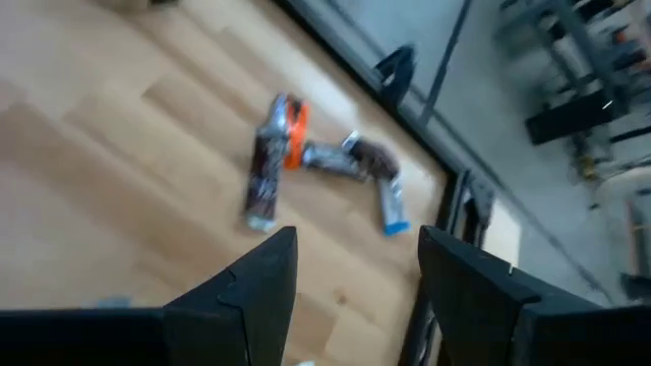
Is the separation between the point at 348,107 and the camera under 0.2 m? Reply YES or NO.
Answer: NO
Now find how far the point at 490,139 is from the point at 604,23. In metres, please. Round it. Number only.
Answer: 1.6
Next, the distance between the point at 529,113 and the point at 469,94. In metres, please. Round it. Number only.
Answer: 1.0
Give me the depth of the point at 490,139. In metres, please. Round it. Number only.
Answer: 2.5
